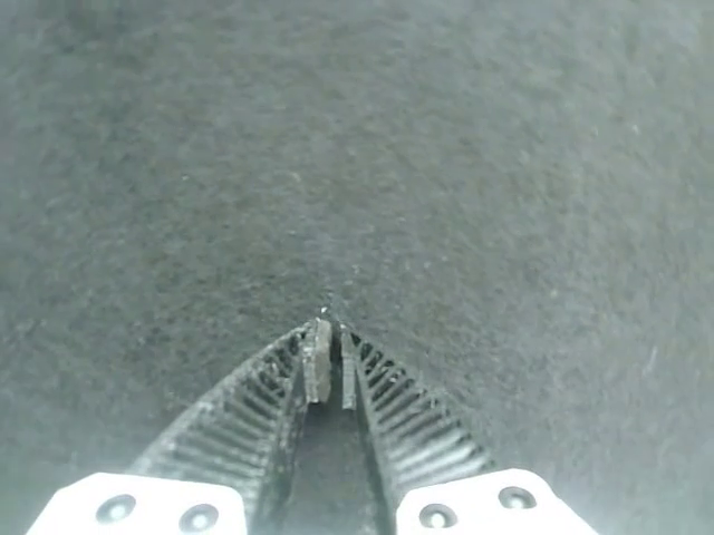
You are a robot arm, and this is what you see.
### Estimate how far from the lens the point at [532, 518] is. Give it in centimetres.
7.6 cm from the camera.

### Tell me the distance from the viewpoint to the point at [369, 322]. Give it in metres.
Close to 0.139 m.

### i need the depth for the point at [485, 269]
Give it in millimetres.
Around 138 mm.

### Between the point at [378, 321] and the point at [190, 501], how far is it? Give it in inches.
approx 2.9 in

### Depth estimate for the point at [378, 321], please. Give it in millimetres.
139 mm, roughly.

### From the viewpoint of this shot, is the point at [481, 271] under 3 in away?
no

